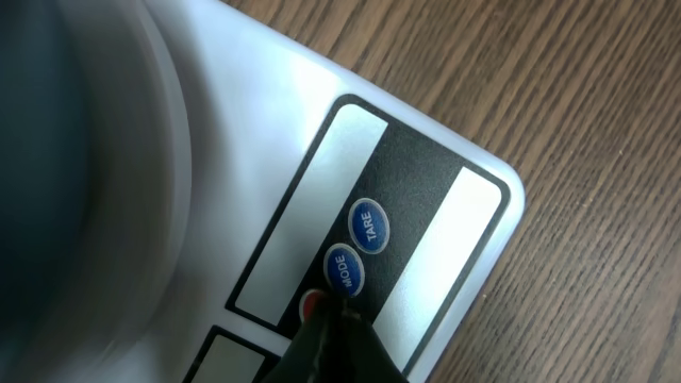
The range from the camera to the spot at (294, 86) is 9.3 cm.
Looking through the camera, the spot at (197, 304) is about 9.6 cm away.
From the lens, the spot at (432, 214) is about 9.7 cm away.
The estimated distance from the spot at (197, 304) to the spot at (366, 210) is 5.4 cm.
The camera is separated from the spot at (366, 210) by 9.6 cm.
